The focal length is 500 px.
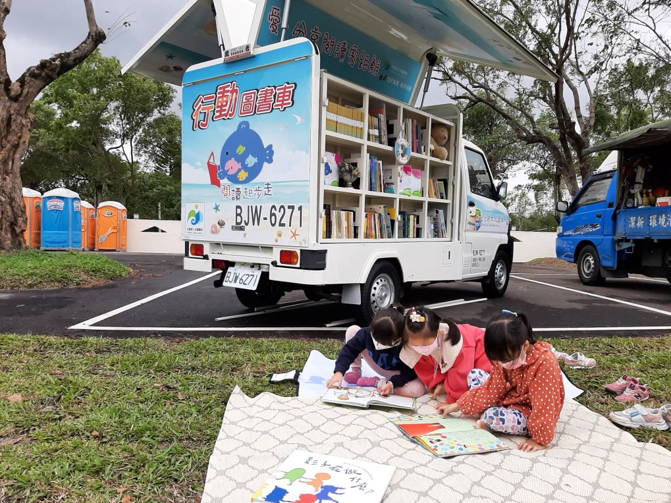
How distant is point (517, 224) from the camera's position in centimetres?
3945

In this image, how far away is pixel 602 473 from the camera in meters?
2.29

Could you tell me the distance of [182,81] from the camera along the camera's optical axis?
5.53 metres

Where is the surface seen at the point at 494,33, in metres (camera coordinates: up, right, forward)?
(2.60, 1.89, 5.96)

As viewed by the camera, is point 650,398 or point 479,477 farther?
point 650,398

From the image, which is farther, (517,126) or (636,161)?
(517,126)

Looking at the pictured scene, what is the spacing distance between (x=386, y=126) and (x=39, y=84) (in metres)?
8.88

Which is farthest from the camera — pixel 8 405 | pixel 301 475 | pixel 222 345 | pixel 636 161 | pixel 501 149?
pixel 501 149

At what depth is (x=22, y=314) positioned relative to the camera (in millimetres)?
5857

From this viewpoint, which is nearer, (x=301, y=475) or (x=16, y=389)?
(x=301, y=475)

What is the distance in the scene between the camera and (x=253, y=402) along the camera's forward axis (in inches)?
119

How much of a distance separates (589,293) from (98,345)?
785cm

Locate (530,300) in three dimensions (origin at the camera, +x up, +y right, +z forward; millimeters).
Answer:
(-771, 3063, 7854)

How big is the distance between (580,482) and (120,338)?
390 cm

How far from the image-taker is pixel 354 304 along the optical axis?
518cm

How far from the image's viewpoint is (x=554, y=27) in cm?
1574

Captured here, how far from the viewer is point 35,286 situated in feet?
26.0

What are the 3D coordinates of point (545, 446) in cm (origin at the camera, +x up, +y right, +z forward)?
(-98, 106, 252)

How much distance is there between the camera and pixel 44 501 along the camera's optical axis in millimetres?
2007

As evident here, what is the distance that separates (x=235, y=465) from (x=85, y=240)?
1736 cm

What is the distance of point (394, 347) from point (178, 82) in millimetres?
5345

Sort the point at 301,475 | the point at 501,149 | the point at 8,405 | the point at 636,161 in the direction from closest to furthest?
the point at 301,475 < the point at 8,405 < the point at 636,161 < the point at 501,149

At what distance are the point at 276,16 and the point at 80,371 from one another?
3852 mm
